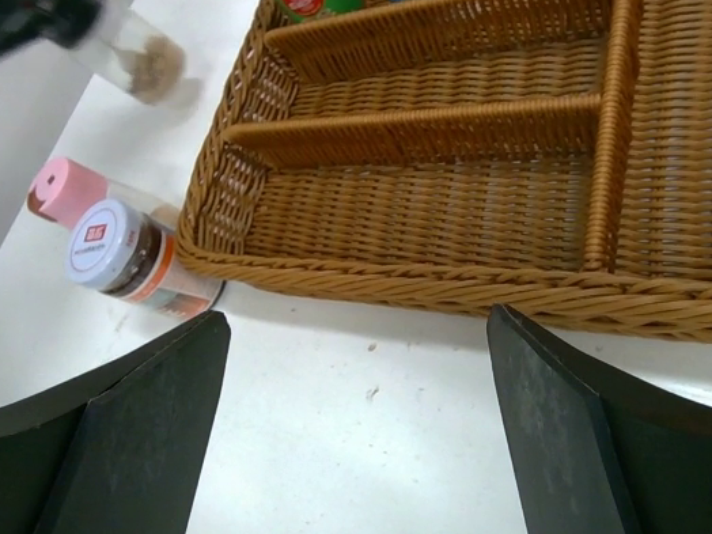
The lateral shift required before the jaws line up with the wicker tray @ (434, 215) is 1.7 in to the right.
The side offset from the fingertips to the white-lidded jar @ (120, 252) works out to 6.1 in to the left.
Along where the gripper points, the separation between its tips and the white-lidded jar @ (120, 252) is 5.3 in.
The forward offset of the wicker tray @ (434, 215) from the gripper's fingertips along the tool axis is 5.9 in.
